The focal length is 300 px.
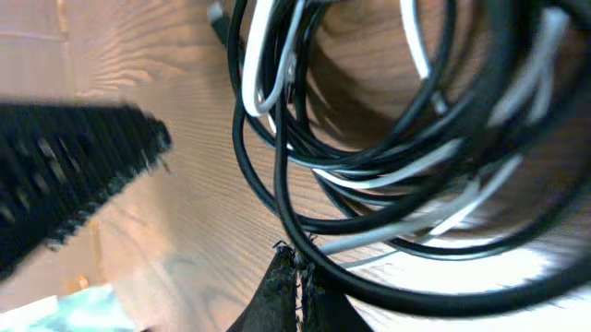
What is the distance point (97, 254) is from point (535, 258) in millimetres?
915

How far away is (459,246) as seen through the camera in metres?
0.11

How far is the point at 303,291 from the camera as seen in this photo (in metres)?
0.07

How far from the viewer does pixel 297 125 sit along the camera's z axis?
0.14 m

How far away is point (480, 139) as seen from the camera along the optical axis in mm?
93

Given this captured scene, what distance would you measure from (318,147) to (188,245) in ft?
0.73

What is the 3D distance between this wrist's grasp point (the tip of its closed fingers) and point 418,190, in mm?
50

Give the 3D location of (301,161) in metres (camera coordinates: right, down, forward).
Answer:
(0.004, -0.001, 0.132)

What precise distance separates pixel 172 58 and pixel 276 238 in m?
0.19

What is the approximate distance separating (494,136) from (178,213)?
0.29 metres

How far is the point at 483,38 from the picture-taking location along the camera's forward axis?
0.09 metres

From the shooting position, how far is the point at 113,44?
40.2 cm

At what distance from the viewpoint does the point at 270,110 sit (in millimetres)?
139

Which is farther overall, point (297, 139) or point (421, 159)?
point (297, 139)

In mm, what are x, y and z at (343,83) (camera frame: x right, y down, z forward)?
(23, -37, 136)

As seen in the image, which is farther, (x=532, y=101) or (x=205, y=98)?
(x=205, y=98)

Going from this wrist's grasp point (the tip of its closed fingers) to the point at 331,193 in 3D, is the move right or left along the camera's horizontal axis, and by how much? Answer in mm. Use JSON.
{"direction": "right", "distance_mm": 18}

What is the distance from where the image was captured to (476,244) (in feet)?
0.34

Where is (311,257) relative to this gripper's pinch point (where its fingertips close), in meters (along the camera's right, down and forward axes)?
(0.005, -0.009, -0.012)

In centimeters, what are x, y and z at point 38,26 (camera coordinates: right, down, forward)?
(-53.3, -29.0, 62.2)

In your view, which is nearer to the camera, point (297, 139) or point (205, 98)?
point (297, 139)

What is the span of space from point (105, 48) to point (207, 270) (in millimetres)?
366

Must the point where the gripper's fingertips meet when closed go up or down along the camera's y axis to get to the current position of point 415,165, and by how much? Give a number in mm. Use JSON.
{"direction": "up", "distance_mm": 35}

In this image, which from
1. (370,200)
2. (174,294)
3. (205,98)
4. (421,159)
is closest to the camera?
(421,159)

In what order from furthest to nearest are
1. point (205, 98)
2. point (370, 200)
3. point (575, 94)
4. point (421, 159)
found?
point (205, 98)
point (370, 200)
point (421, 159)
point (575, 94)

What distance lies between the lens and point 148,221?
0.40 meters
